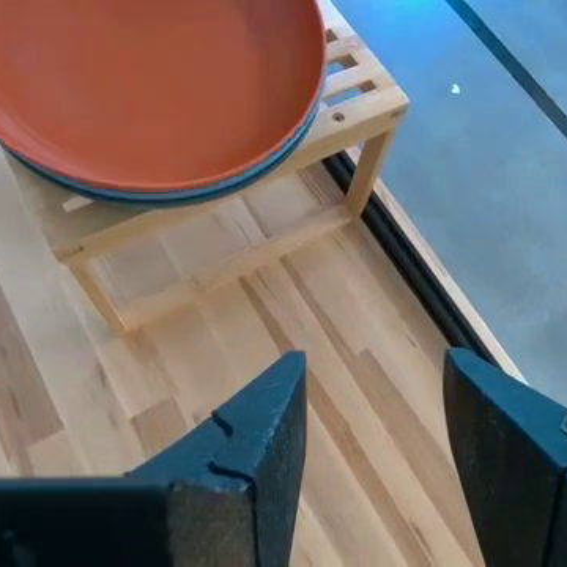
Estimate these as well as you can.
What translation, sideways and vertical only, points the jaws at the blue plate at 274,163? Left: 1.6 in; up: 0.7 in
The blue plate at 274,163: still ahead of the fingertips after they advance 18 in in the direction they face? No
